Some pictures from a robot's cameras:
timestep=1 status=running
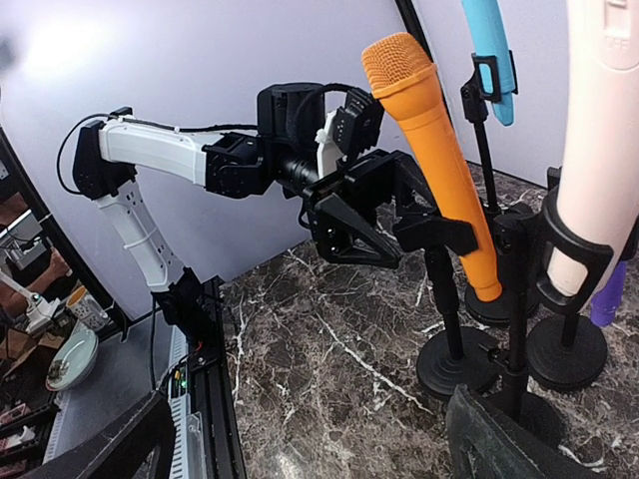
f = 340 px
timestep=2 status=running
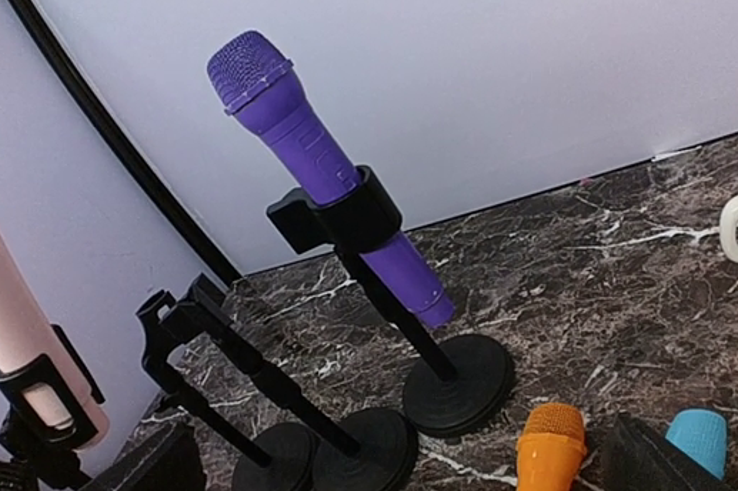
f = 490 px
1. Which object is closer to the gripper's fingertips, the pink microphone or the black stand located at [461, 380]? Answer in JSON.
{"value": "pink microphone"}
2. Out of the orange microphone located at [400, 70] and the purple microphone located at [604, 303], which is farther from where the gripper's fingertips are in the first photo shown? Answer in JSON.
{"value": "purple microphone"}
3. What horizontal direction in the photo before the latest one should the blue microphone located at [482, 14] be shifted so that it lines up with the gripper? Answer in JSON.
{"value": "left"}
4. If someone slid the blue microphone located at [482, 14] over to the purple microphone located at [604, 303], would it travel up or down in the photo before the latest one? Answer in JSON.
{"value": "down"}
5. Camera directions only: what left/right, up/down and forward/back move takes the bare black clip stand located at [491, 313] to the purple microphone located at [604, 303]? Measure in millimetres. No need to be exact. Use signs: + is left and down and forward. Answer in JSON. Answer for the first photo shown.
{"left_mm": -4, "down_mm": -45, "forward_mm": -196}
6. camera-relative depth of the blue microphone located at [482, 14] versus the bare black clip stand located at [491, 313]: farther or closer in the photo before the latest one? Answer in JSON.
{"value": "closer"}
